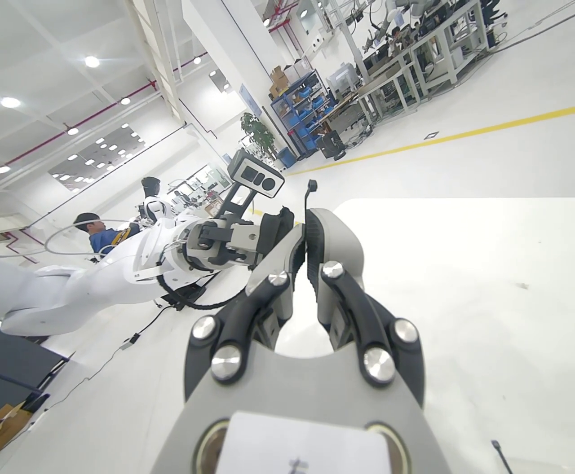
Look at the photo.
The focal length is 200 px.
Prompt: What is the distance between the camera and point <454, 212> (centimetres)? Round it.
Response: 41 cm.

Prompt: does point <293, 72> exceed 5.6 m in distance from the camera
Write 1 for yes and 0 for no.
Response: 0

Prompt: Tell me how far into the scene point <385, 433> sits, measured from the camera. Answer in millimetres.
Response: 46 mm.

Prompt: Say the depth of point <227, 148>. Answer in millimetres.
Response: 6618 mm.

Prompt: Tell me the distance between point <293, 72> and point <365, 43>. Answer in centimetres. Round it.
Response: 157 cm.

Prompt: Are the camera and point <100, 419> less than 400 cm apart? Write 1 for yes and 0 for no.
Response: 1

